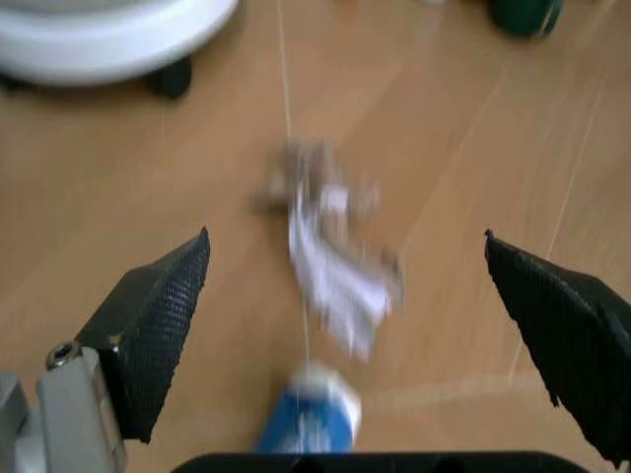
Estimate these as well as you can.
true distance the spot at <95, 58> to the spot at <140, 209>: 0.138 m
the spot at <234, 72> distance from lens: 0.498 m
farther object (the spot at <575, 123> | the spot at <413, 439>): the spot at <575, 123>
